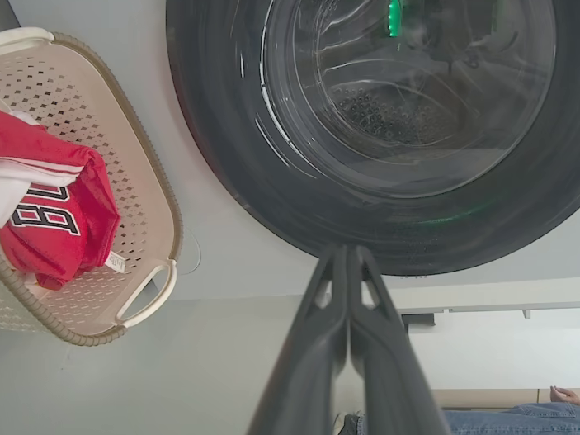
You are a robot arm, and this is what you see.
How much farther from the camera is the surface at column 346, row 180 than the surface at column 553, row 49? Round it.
Looks like 5 in.

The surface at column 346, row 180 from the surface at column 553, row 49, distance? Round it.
10 in or so.

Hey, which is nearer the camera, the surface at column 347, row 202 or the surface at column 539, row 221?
The surface at column 539, row 221, by the look of it.

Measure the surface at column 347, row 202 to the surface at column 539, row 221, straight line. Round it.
About 8 in.

